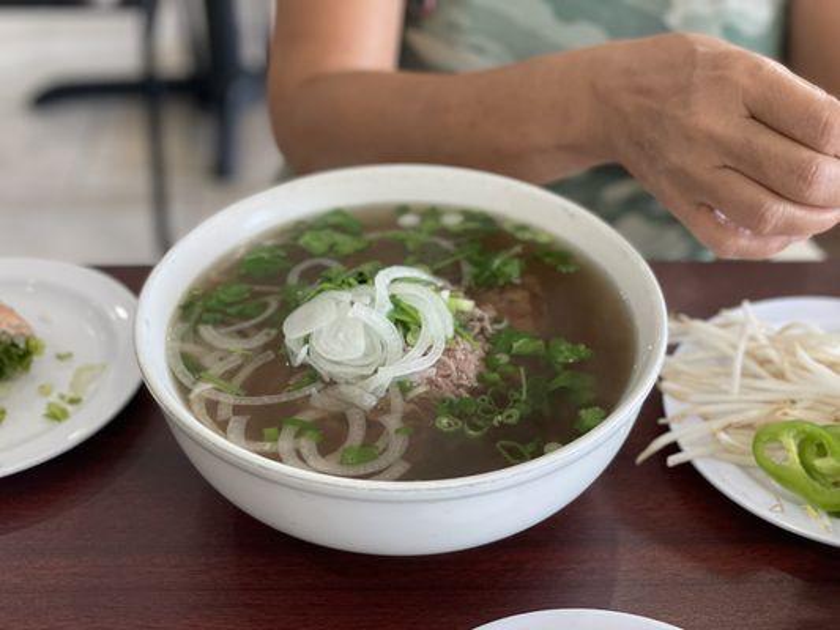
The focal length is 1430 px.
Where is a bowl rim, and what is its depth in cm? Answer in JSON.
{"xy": [437, 485], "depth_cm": 53.9}
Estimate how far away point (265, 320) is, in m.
0.67
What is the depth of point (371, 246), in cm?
72.6
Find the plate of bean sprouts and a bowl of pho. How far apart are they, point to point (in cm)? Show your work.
Plate of bean sprouts: at (754, 397), depth ≈ 66.6 cm
Bowl of pho: at (401, 355), depth ≈ 62.1 cm
Difference in the image plane ≈ 16.6 cm
Depth difference = 66.6 - 62.1 = 4.5 cm
Total distance = √(difference in the image plane² + depth difference²) = √(16.6² + 4.5²) = 17.2 cm
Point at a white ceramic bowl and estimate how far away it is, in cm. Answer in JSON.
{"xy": [401, 501], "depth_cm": 54.1}
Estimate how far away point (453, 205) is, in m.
0.74
